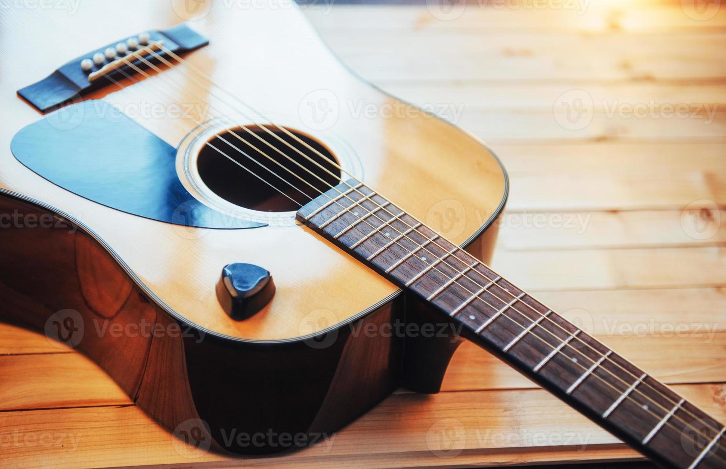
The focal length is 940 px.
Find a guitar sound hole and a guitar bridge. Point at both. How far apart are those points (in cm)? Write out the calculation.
Guitar sound hole: at (266, 168), depth ≈ 65.4 cm
Guitar bridge: at (109, 65), depth ≈ 68.6 cm
Difference across the image ≈ 14.2 cm
Depth difference = 68.6 − 65.4 = 3.2 cm
Straight-line distance = √(difference across the image² + depth difference²) = √(14.2² + 3.2²) = 14.6 cm
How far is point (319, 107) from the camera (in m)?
0.69
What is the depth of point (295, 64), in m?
0.72
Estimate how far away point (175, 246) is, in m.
0.58
